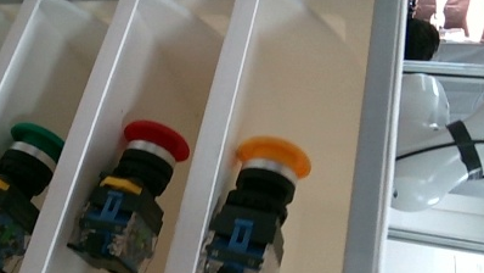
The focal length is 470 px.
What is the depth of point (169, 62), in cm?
29.0
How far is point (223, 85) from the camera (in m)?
0.215
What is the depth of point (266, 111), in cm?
25.2
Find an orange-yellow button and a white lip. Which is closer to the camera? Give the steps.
Orange-yellow button: pixel (274, 154), depth ~ 22.6 cm
White lip: pixel (197, 223), depth ~ 19.3 cm
Depths: 19.3 < 22.6
Closer to the camera: white lip
